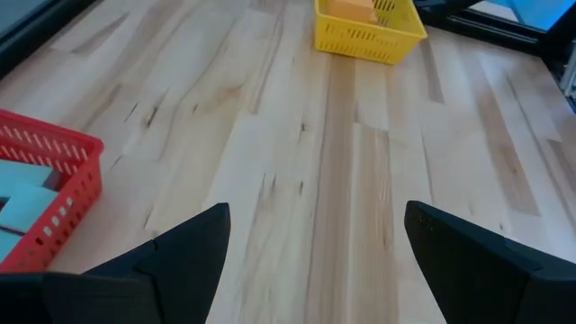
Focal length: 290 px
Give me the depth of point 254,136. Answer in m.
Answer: 0.304 m.
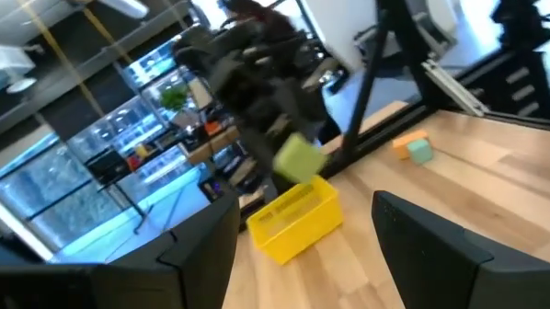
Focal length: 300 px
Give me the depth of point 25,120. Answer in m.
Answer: 3.789 m.
